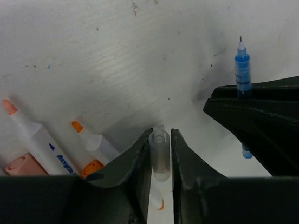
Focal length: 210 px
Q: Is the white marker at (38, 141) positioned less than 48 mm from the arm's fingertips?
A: No
